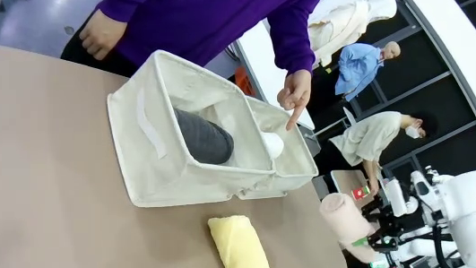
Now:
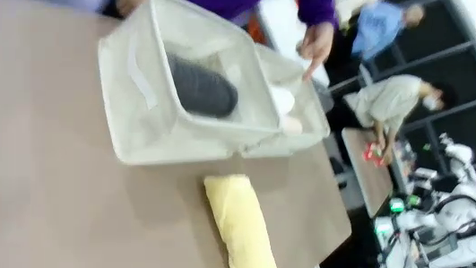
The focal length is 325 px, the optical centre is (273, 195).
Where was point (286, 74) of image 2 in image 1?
[275, 122]
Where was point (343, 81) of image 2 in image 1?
[328, 125]
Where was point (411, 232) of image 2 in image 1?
[406, 265]
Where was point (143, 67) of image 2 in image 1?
[152, 120]
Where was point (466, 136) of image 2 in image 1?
[453, 165]
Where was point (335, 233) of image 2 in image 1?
[331, 267]
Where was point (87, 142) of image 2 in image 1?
[103, 187]
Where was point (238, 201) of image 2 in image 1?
[240, 238]
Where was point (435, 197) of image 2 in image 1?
[426, 226]
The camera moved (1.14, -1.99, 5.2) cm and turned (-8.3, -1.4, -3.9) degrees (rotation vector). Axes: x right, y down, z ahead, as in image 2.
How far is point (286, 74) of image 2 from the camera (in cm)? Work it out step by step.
Same point in image 1: (275, 122)
Lens distortion: too large to triangulate
Depth by eye ~ 85.0 cm
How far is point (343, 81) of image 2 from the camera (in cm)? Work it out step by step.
Same point in image 1: (328, 125)
Lens distortion: too large to triangulate
Depth by eye ~ 408.7 cm
